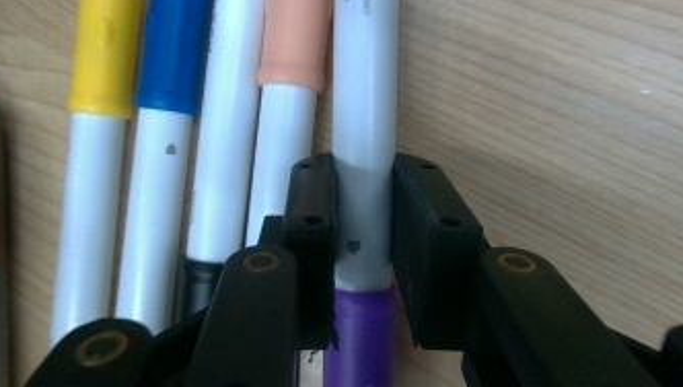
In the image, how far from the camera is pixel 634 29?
0.367 ft

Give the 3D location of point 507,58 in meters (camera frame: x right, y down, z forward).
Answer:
(0.043, -0.035, 0.117)

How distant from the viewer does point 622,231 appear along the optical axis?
11.4 centimetres

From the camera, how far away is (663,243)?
0.370 feet

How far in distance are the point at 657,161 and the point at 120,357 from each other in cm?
12.3

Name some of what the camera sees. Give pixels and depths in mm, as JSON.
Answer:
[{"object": "purple marker", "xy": [363, 81], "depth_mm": 89}]

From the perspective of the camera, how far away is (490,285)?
69mm

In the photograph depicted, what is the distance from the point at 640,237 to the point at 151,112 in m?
0.13

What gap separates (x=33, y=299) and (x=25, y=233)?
0.071 feet

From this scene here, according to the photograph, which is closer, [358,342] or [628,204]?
[358,342]

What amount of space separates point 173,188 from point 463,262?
8.0cm

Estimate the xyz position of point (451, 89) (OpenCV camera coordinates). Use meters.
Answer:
(0.029, -0.028, 0.119)

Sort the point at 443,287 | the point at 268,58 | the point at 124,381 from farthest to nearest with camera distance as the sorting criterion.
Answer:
1. the point at 268,58
2. the point at 443,287
3. the point at 124,381

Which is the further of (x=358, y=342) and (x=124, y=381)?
(x=358, y=342)

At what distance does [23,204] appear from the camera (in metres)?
0.14

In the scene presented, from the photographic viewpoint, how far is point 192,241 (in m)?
0.12

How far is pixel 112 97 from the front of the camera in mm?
120

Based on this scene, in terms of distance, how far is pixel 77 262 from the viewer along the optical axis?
0.12 meters
